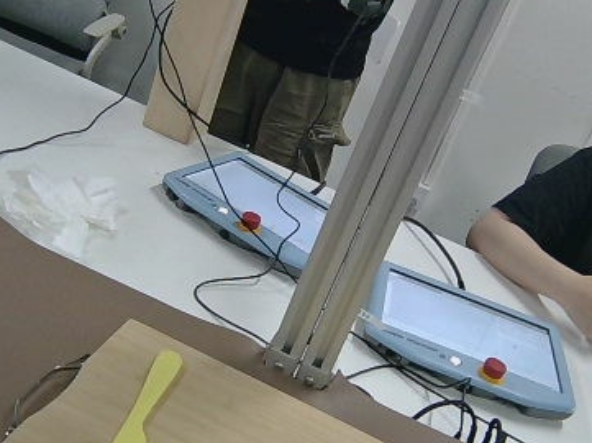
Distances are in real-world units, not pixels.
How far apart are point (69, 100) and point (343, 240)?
0.87 metres

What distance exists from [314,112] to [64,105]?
0.58 m

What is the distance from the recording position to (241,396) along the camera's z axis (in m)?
0.66

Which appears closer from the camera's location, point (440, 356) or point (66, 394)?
point (66, 394)

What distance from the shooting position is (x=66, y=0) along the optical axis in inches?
93.78

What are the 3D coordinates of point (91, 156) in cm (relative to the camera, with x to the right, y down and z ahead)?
(-32.8, -10.4, 121.7)

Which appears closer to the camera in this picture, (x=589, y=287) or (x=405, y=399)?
(x=405, y=399)

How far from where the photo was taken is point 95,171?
1.18 m

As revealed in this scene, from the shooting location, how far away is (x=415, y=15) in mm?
581

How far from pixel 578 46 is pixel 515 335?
1550mm

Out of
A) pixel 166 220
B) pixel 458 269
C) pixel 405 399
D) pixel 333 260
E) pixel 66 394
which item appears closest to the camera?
pixel 66 394

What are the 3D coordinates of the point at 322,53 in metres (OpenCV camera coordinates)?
(0.057, -0.362, 1.633)

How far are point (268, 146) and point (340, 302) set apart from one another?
42.47 inches

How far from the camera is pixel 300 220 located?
3.942 ft

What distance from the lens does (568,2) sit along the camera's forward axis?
91.62 inches

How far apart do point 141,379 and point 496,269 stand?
871mm

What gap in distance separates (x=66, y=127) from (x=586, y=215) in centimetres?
92.5

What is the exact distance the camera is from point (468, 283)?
1.28 meters

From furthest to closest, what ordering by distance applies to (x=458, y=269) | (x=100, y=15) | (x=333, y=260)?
(x=100, y=15) > (x=458, y=269) > (x=333, y=260)

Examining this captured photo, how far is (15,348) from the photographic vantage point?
650 mm

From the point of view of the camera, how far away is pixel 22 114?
1264mm

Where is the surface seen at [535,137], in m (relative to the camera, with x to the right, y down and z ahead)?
(0.796, -0.281, 2.512)

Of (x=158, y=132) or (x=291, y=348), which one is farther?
(x=158, y=132)
